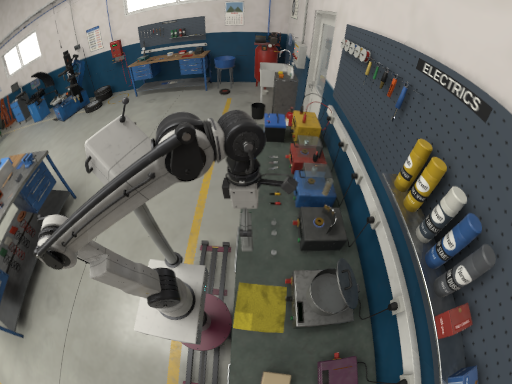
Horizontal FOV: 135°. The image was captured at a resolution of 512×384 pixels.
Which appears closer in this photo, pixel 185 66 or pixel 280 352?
pixel 280 352

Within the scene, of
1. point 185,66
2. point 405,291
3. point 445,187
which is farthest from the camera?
point 185,66

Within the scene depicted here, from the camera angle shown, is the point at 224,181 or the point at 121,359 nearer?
the point at 224,181

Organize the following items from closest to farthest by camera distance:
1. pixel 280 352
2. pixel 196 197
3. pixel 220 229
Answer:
1. pixel 280 352
2. pixel 220 229
3. pixel 196 197

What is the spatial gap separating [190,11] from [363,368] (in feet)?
20.433

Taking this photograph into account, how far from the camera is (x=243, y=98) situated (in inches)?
174.49

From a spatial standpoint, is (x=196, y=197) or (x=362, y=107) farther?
(x=196, y=197)

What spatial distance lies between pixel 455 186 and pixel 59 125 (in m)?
7.230

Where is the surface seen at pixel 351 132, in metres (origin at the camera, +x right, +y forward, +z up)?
(0.636, 1.311, 0.396)

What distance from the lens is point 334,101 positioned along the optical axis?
160.1 centimetres

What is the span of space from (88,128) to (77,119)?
109.5cm

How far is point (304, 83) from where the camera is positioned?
267.9 centimetres

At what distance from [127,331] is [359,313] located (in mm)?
1907

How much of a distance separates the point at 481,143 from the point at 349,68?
3.678 feet

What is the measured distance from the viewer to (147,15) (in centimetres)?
359.9

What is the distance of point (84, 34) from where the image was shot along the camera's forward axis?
3560 millimetres

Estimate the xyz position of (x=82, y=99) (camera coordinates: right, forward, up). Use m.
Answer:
(-5.002, 4.437, 2.667)

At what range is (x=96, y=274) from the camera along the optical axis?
45.9 centimetres

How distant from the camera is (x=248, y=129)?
1.073 feet

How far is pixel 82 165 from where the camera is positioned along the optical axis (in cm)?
291.9

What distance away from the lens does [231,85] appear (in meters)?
4.764

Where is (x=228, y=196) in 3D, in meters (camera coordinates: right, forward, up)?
(-0.058, 0.451, -0.009)

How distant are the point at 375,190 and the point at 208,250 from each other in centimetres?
163.8
